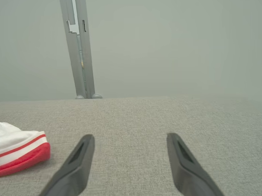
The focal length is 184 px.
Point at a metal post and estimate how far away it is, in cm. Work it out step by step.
Position in the image: (74, 43)
Edge pixels: (67, 46), (90, 43)
Size in the image = sqrt((90 - 67)^2 + (46 - 43)^2) = 23 px
Actual size ≈ 7.9 cm
Distance = focal length * actual size / size in the image = 184 * 7.9 / 23 = 63.2 cm
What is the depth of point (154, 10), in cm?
59.8
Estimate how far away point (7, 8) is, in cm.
56.2
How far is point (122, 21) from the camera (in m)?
0.611
